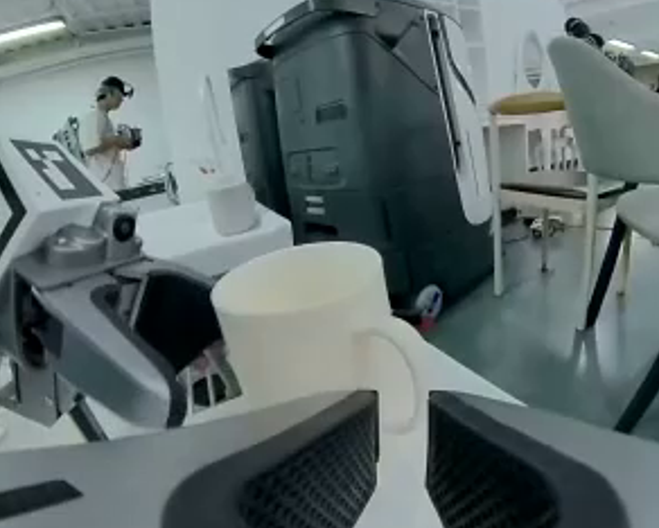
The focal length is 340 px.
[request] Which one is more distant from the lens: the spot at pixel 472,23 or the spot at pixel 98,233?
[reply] My answer is the spot at pixel 472,23.
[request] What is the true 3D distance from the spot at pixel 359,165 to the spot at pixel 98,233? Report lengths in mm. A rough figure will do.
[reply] About 806 mm apart.
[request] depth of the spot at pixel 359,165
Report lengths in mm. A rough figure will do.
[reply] It's about 926 mm away.
